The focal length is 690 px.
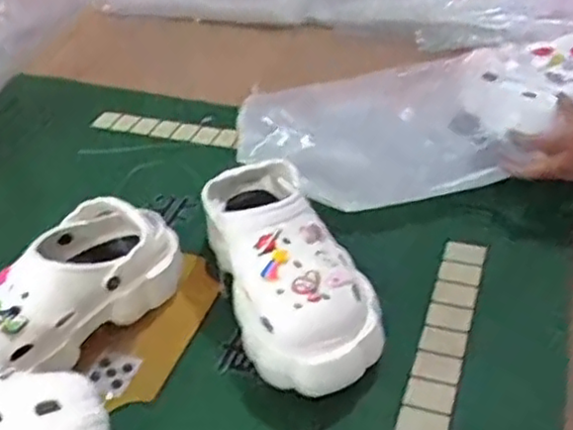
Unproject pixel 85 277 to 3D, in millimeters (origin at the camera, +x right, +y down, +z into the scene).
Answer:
(-174, 54, 598)

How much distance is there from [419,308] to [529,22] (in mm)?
599

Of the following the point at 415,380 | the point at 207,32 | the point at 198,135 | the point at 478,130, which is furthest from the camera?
the point at 207,32

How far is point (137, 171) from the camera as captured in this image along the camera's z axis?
83.5 cm

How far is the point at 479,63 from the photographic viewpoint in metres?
0.85

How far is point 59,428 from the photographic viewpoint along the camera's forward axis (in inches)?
18.03

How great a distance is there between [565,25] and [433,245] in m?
0.51

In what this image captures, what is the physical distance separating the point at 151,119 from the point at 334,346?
497 mm

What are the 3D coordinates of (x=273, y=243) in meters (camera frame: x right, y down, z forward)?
(-0.011, 0.025, 0.607)

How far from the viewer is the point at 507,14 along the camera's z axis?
1.01 meters

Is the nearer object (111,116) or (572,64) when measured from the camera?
(572,64)

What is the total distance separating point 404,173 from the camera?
0.78 metres

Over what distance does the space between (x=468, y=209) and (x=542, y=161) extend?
0.305 ft

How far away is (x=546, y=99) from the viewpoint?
74.8cm

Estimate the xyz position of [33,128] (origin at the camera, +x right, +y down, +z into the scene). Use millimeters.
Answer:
(-339, -116, 924)

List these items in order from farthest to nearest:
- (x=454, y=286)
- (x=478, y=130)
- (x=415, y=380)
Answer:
1. (x=478, y=130)
2. (x=454, y=286)
3. (x=415, y=380)

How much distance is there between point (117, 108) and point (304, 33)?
0.36 metres

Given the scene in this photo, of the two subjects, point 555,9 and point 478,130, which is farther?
point 555,9

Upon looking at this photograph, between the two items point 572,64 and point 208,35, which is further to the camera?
point 208,35

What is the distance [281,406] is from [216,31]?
2.764ft

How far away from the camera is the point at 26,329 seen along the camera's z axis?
565 millimetres

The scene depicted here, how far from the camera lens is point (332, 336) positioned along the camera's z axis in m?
0.57

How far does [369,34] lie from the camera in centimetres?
107.1
